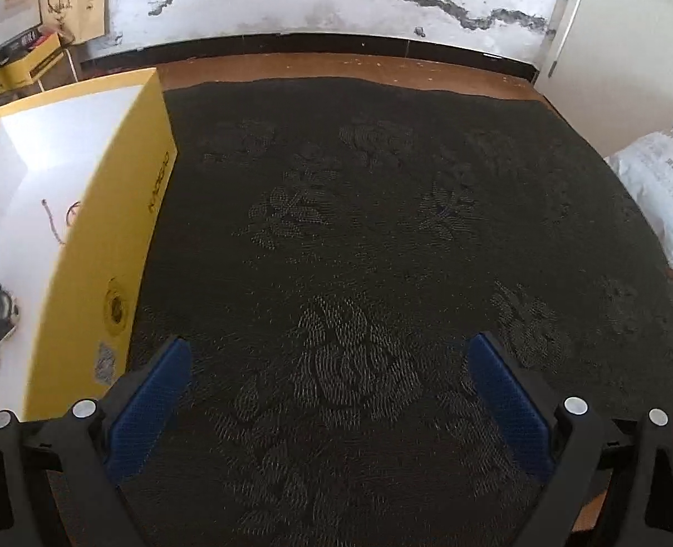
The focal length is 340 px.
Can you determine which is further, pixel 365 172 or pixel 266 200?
pixel 365 172

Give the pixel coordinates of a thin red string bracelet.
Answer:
(52, 220)

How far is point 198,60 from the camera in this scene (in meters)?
1.267

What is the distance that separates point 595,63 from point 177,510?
1.947 meters

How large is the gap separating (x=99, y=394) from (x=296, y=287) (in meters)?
0.168

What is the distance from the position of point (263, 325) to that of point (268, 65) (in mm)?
1395

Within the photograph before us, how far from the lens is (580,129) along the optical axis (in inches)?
49.92

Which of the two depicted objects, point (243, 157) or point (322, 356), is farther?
point (243, 157)

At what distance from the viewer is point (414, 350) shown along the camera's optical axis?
0.819 ft

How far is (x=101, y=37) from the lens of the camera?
3.361 ft

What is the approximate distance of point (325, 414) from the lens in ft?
0.723

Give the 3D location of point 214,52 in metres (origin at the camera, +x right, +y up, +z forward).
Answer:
(-0.567, 1.012, 1.263)

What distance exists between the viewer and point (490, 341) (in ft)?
0.334

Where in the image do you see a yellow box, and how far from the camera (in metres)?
(132, 233), 0.230 metres

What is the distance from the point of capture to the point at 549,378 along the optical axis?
0.798 feet

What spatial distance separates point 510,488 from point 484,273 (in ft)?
0.622

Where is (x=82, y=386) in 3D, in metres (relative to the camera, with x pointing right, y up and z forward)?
(-0.145, -0.070, 0.150)

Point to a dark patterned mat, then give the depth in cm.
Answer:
(380, 267), 28.3 cm

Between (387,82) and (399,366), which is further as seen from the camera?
(387,82)

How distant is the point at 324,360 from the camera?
24.0cm
